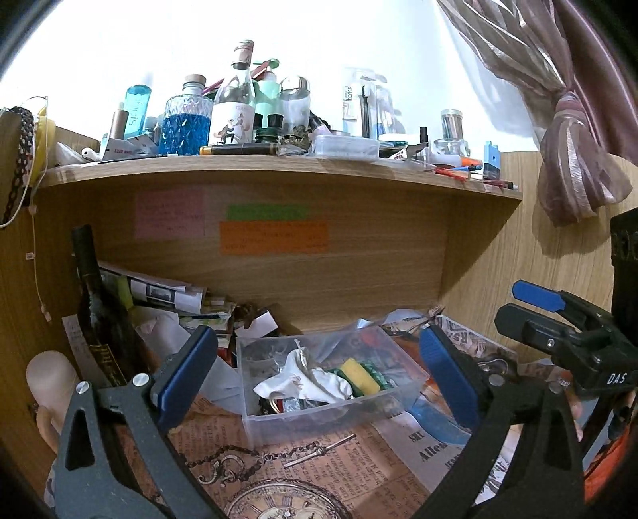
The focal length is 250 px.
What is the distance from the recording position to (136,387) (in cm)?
5.8

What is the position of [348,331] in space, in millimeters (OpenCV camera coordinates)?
(53, 132, 423)

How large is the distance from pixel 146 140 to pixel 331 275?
0.41 metres

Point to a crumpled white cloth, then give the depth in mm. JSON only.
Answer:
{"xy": [303, 379], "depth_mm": 257}

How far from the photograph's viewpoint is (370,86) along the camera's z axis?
381mm

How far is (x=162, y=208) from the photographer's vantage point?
1.237 ft

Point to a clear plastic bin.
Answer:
(255, 419)

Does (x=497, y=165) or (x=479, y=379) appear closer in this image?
(x=479, y=379)

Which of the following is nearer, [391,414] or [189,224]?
[391,414]

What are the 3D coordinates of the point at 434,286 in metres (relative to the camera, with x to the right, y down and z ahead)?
(0.303, 0.074, 0.591)

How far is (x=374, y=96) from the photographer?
0.39 meters

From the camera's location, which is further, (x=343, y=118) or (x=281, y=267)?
(x=281, y=267)

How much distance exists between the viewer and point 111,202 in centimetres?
33.6

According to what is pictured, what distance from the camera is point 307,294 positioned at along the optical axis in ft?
1.64

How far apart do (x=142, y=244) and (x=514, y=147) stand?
0.79 m

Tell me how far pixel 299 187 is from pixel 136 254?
13.58 inches

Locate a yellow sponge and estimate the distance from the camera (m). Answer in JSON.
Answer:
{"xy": [360, 375], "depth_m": 0.301}

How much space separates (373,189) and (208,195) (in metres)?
0.32

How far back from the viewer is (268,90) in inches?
12.36

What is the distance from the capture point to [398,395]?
284 mm
